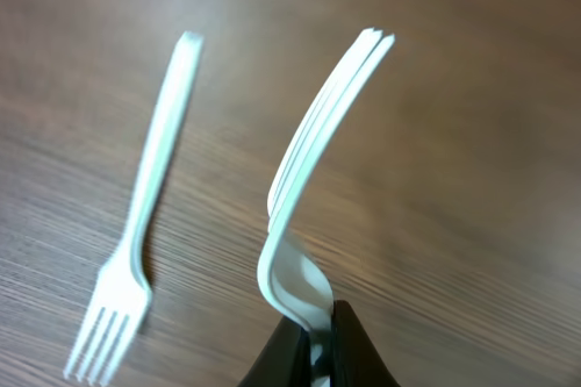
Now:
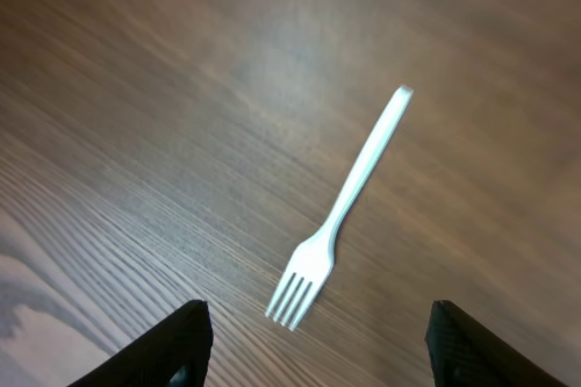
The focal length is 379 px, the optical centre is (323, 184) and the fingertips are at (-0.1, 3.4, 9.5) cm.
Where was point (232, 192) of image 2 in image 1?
out of view
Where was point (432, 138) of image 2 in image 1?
[243, 101]
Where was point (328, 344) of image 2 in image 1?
[171, 380]
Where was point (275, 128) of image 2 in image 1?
[25, 120]
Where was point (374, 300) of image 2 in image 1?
[212, 318]
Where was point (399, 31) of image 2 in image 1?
out of view
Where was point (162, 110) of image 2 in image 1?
out of view
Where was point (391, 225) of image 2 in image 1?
[212, 224]
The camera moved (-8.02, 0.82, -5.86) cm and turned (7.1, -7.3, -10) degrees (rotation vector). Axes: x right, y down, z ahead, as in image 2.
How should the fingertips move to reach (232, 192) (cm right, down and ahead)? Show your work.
Same point in image 1: out of view, so can't triangulate
Estimated depth ≈ 26.4 cm
Right of the camera = (x − centre x) × depth / focal length = (232 − 323) × 26.4 / 379 = -6.3 cm
Down from the camera = (y − centre y) × depth / focal length = (192 − 184) × 26.4 / 379 = 0.6 cm
Offset = (right, down, depth) − fingertips = (-6.3, 0.6, 26.4) − (-0.1, 3.4, 9.5) = (-6.2, -2.8, 16.9) cm
Between the fingers? no
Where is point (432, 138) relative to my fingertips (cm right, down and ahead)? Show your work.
Same point in image 1: (243, 101)
Lens distortion: small
Corrected for the turn = (243, 101) rotated by (-7.1, 7.3, 10) degrees = (304, 142)
Disparity in x = 304 − 432 = -128 px
Pixels from centre = 304 − 323 = -19 px
Depth = (focal length × move right − pixels from centre × move ahead) / disparity = (379 × (-8.02) − (-19) × (-5.86)) / (-128) = (-3039.58 − 111.34) / (-128) = -3150.92 / (-128) = 24.6 cm
Right of the camera = (x − centre x) × depth / focal length = (432 − 323) × 24.6 / 379 = 7.1 cm
Down from the camera = (y − centre y) × depth / focal length = (138 − 184) × 24.6 / 379 = -3.0 cm
Offset = (right, down, depth) − fingertips = (7.1, -3.0, 24.6) − (-0.1, 3.4, 9.5) = (7.2, -6.4, 15.1) cm
Between the fingers? no
